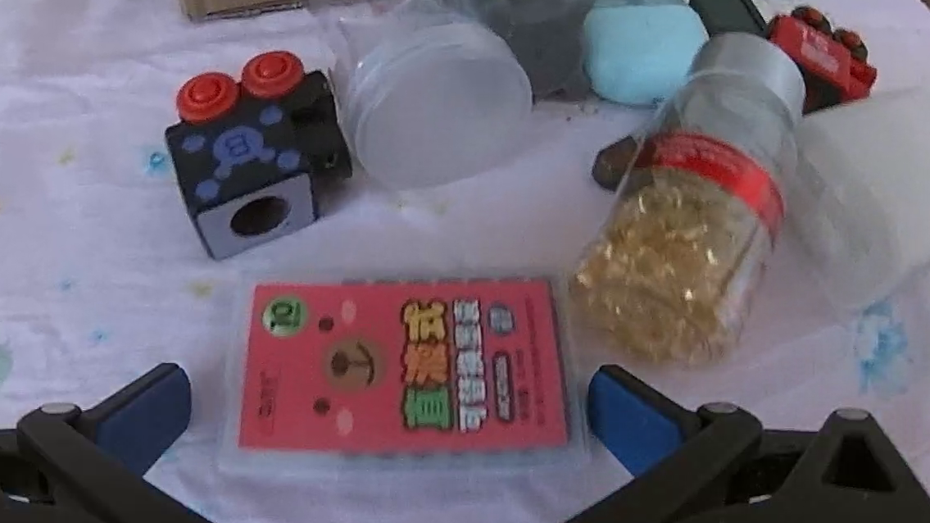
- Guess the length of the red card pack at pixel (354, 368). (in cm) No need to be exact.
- 8 cm.
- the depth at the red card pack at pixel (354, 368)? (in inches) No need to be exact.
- 6 in.
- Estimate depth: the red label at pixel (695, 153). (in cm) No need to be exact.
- 13 cm.
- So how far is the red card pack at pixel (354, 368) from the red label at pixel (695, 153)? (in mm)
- 97 mm.
